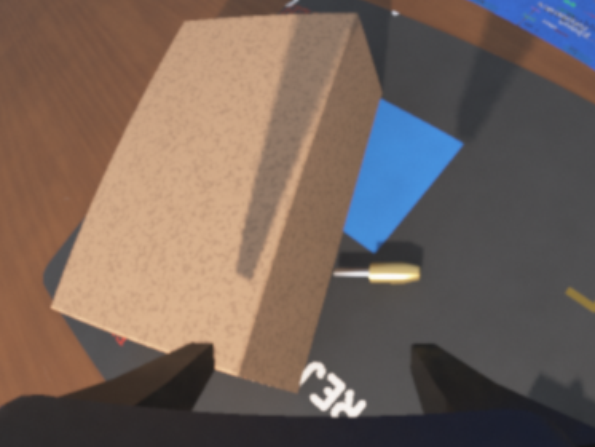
Operator: Tell me the distance from the viewpoint to the plug @ (383, 272). Answer in metres.
Robot: around 0.220 m
Operator: Along the viewing direction, how far away is the box @ (232, 193)? Answer in metres.
Robot: around 0.198 m
Operator: What's the camera depth reading for the point at (374, 264)? Answer in metres.
Robot: around 0.225 m
Operator: What is the distance between the camera and the point at (399, 203)? Answer in metres.
Robot: around 0.242 m
Operator: Please verify whether the lens is less than 0.14 m from the point at (256, 144).
Robot: no
Operator: distance camera the point at (93, 265)
Answer in metres.
Robot: around 0.208 m
Operator: Tell me which of the point at (449, 321) and the point at (463, 32) sits nearer to the lens.
Robot: the point at (449, 321)
